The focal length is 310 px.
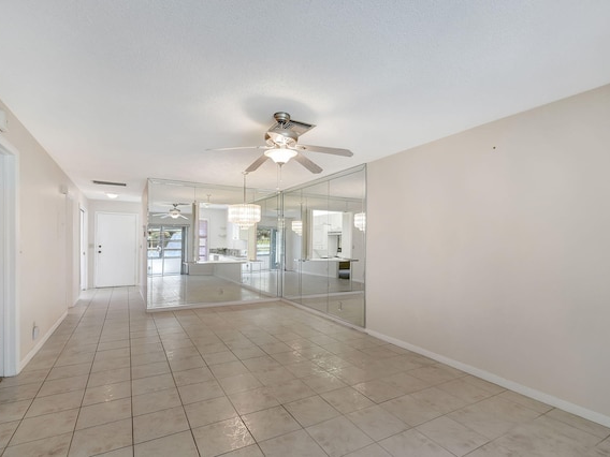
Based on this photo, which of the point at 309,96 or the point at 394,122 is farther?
the point at 394,122

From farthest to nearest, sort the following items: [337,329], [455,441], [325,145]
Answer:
1. [337,329]
2. [325,145]
3. [455,441]

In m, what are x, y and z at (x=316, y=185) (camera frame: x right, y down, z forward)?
(0.20, -0.80, 5.75)

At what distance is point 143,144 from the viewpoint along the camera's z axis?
11.8 ft

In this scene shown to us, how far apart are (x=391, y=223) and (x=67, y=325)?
194 inches

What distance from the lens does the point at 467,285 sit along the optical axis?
3.21 metres

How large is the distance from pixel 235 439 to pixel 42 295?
3276 mm

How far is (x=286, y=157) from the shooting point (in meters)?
2.83

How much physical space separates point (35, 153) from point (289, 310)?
4380 mm

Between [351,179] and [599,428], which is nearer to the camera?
[599,428]

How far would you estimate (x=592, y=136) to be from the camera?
95.4 inches

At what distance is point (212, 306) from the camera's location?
5.99 m

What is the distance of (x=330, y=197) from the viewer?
5.41 m

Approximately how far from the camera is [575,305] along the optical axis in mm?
2481

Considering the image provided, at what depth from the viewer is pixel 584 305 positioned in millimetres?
2432

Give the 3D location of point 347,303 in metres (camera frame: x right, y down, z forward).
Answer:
(0.68, 1.22, 5.05)

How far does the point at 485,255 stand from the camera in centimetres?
306

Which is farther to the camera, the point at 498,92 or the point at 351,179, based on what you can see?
the point at 351,179

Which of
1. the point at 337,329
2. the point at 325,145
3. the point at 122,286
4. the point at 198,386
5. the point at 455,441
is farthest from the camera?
the point at 122,286

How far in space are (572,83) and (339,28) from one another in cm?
186

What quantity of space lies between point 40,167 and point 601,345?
5.69m

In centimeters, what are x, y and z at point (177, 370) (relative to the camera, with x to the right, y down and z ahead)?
(-128, 143, 306)

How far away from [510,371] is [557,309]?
28.3 inches
